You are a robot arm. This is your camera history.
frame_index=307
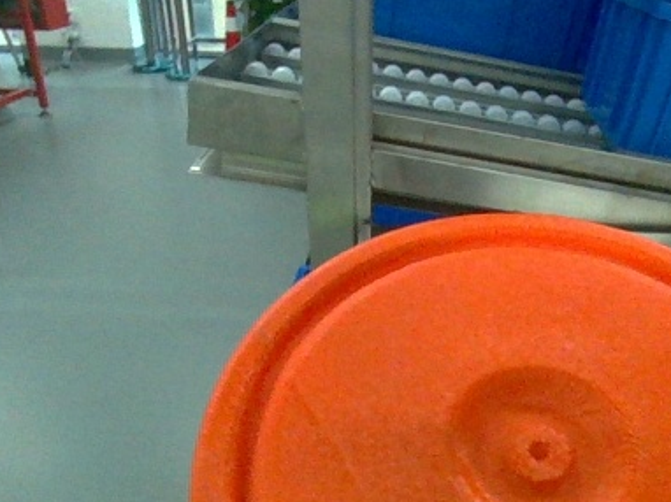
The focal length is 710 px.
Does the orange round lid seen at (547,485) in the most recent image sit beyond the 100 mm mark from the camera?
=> No.
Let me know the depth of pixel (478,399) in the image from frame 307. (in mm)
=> 68 mm.
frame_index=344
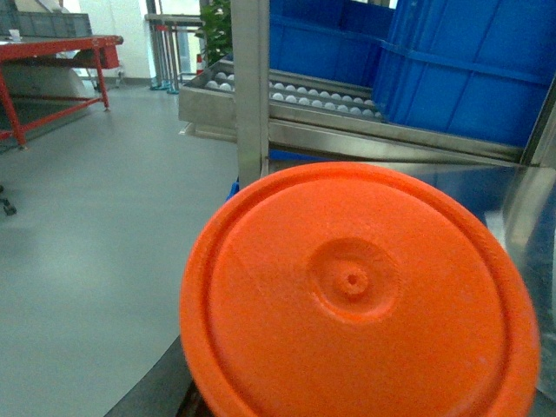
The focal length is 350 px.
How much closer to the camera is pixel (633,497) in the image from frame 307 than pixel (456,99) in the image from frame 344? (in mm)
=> 714 mm.
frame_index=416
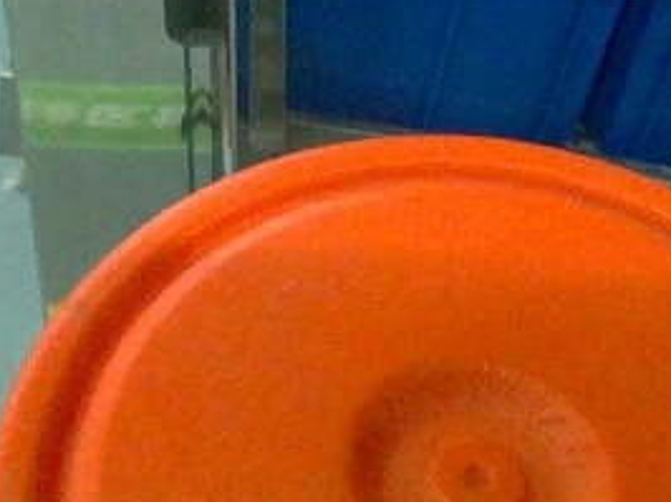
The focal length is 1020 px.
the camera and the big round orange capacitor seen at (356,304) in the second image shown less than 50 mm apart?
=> No.
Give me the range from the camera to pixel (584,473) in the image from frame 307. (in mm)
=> 65 mm.
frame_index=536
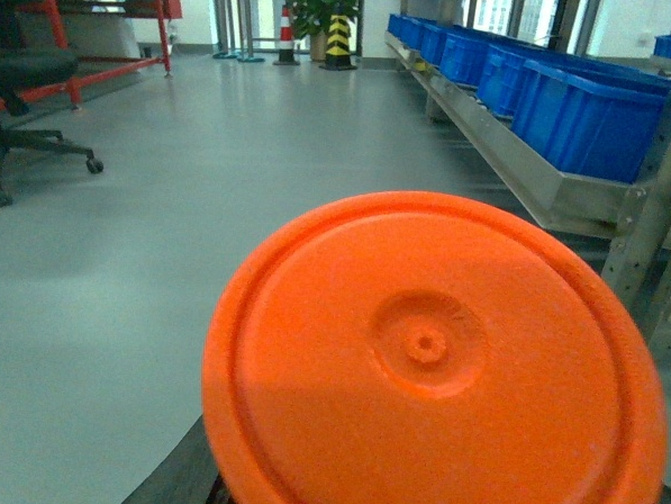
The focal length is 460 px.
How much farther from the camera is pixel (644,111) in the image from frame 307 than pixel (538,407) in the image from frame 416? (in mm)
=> 698 mm.
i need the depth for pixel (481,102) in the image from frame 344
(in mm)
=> 773 mm.
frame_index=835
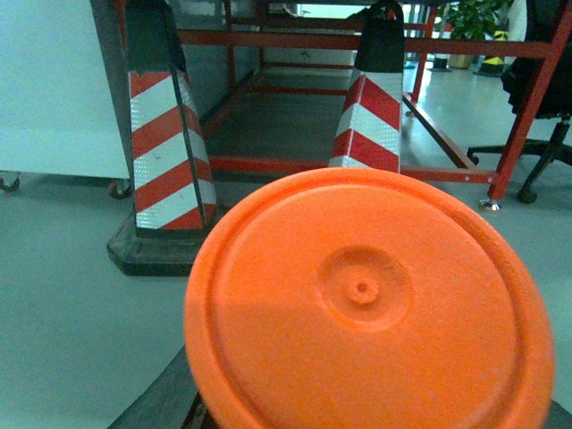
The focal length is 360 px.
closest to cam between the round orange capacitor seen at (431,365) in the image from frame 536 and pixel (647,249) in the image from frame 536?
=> The round orange capacitor seen at (431,365) in the image from frame 536.
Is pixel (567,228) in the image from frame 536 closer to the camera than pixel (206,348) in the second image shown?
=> No.
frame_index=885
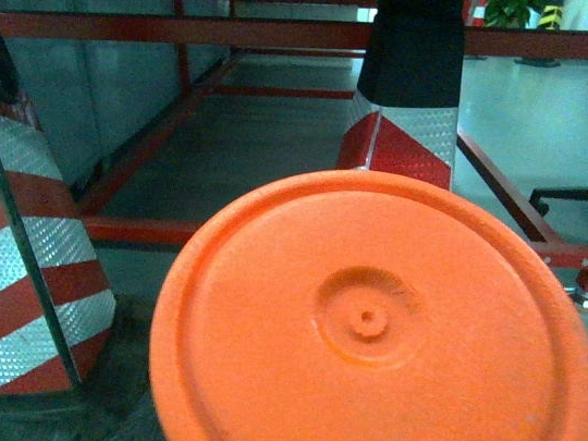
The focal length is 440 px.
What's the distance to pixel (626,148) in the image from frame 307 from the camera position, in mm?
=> 803 mm.
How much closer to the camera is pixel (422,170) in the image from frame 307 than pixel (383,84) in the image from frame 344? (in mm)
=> 190 mm.
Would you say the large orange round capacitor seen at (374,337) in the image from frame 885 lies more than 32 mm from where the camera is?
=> Yes.
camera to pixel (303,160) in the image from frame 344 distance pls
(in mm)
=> 743 mm.
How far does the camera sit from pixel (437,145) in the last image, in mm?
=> 540 mm.
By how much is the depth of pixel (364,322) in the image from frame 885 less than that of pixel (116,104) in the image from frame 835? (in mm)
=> 1073 mm.
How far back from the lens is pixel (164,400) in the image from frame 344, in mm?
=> 66 mm.
